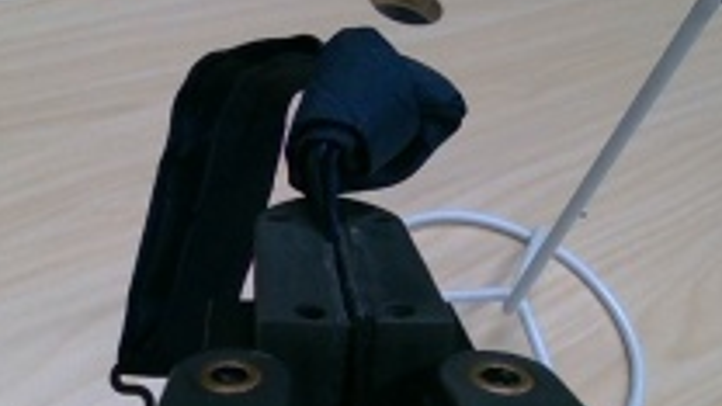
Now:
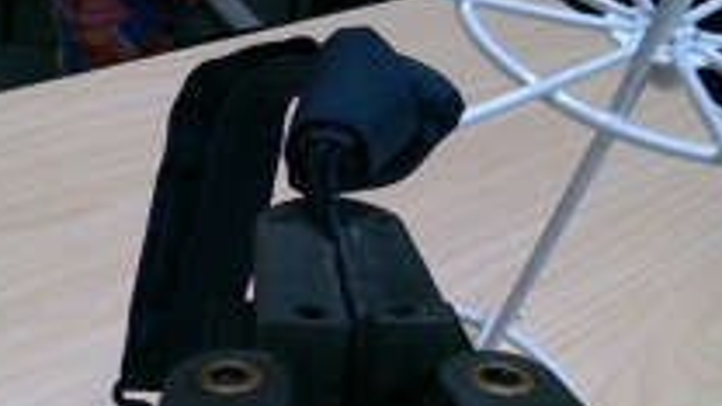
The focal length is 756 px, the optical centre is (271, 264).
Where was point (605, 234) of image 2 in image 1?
[656, 160]
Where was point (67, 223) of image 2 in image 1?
[107, 120]
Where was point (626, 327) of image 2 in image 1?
[675, 252]
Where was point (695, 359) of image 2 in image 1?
out of view
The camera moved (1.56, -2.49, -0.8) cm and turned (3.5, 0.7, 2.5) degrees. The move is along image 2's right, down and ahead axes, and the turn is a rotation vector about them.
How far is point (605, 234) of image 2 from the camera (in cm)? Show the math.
In image 1: (656, 160)
Lens distortion: small
Corrected for the turn = (656, 160) rotated by (-3.5, -0.7, -2.5) degrees = (638, 191)
Parallax in y = 191 − 234 = -43 px
Pixels from centre = 191 − 264 = -73 px
Depth = (focal length × move down − pixels from centre × move ahead) / parallax = (756 × (-2.49) − (-73) × (-0.8)) / (-43) = (-1882.44 − 58.4) / (-43) = -1940.84 / (-43) = 45.1 cm
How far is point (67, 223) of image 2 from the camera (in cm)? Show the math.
In image 1: (107, 120)
Lens distortion: small
Corrected for the turn = (107, 120) rotated by (-3.5, -0.7, -2.5) degrees = (94, 174)
Parallax in y = 174 − 223 = -49 px
Pixels from centre = 174 − 264 = -90 px
Depth = (focal length × move down − pixels from centre × move ahead) / parallax = (756 × (-2.49) − (-90) × (-0.8)) / (-49) = (-1882.44 − 72) / (-49) = -1954.44 / (-49) = 39.9 cm
